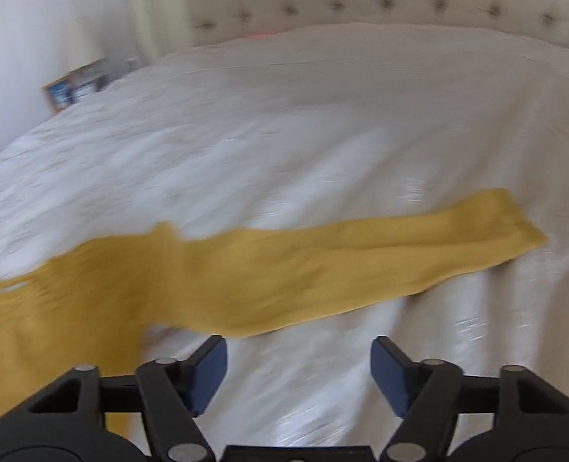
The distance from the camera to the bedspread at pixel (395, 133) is four hundred fifty-nine millimetres.
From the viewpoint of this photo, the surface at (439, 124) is four hundred fifty-seven millimetres away.
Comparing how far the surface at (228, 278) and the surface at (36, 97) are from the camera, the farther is the surface at (36, 97).
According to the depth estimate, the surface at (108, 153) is six hundred sixteen millimetres from the camera.
